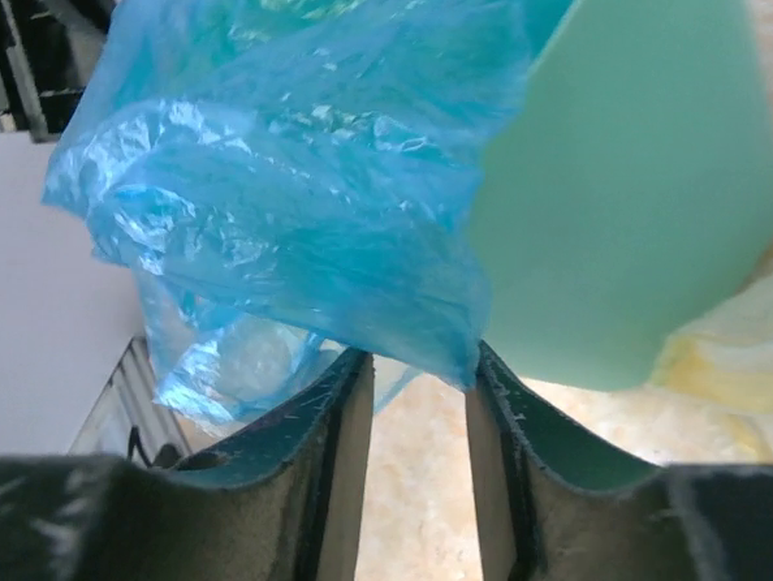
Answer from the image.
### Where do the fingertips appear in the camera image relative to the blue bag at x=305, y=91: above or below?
Below.

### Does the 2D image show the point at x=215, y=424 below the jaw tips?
Yes.

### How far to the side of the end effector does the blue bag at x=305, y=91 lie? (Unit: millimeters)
25 millimeters left.

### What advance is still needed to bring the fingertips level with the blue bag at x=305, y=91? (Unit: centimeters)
~3.4 centimeters.

